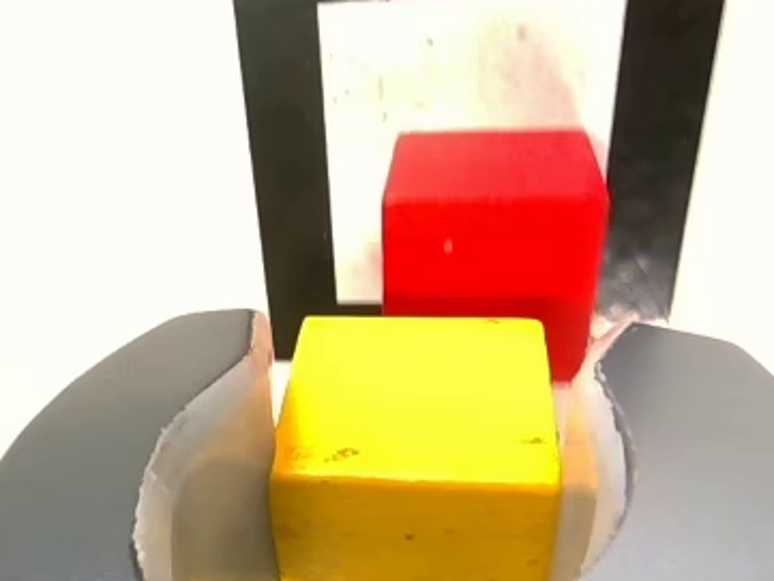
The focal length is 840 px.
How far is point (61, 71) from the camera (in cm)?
19.5
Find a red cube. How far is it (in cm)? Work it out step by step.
Pixel: (496, 236)
Edge pixels: (382, 255), (603, 255)
Span in pixels = 603 − 382 = 221 px
True span ≈ 4.0 cm
Depth = focal length × true span ÷ span in pixels = 840 × 4.0 ÷ 221 = 15.2 cm
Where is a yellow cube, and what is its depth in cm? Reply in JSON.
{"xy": [412, 474], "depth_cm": 11.2}
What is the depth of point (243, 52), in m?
0.18
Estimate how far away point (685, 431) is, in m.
0.08
